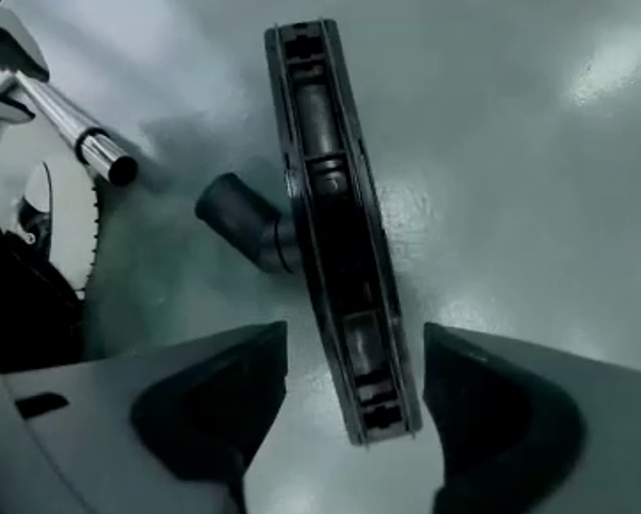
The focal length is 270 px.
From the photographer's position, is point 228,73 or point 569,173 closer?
point 569,173

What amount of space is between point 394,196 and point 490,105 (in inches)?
4.30

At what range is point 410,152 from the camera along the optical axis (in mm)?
178

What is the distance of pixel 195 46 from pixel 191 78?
4.3 centimetres

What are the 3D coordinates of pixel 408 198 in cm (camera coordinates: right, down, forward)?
(6.3, -4.0, 18.1)

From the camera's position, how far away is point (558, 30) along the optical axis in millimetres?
132

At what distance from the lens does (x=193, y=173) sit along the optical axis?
0.720 ft

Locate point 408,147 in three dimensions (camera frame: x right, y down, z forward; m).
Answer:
(0.065, -0.080, 0.178)

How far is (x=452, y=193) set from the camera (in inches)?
6.85

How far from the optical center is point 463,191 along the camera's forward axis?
0.565 ft

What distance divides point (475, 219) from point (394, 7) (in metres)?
0.203

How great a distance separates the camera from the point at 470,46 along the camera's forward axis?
0.514ft

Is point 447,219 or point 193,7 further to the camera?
point 193,7

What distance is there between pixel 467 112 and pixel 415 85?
0.152ft

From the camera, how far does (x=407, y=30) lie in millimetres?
168

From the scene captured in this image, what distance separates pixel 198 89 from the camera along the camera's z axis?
21.8cm
